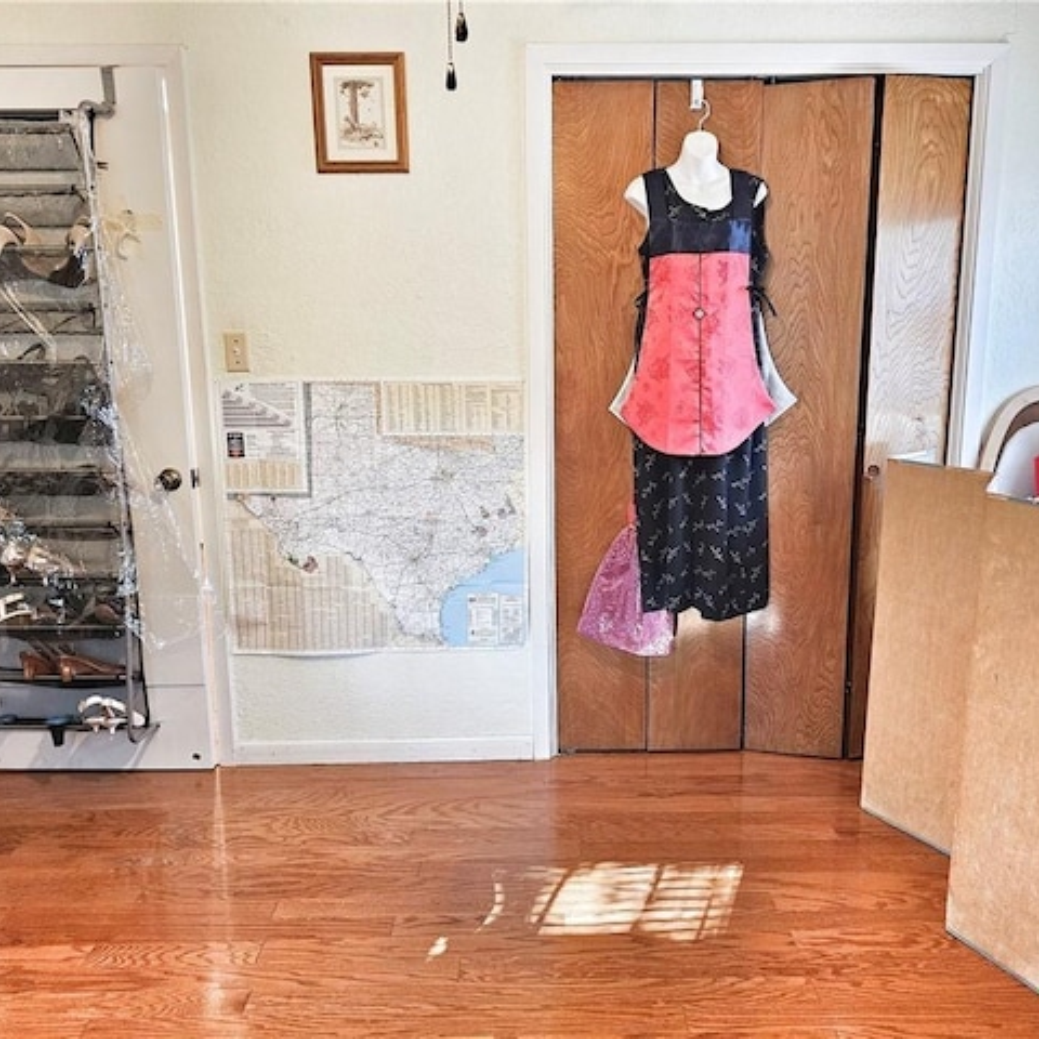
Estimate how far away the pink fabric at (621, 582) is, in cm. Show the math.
Edge pixels: (627, 523), (628, 654)
Real size ~ 38.4 cm
Size in pixels = sqrt((628 - 627)**2 + (654 - 523)**2) = 131 px
Focal length ~ 870 px
Depth = focal length * real size / size in pixels = 870 * 38.4 / 131 = 255.0 cm
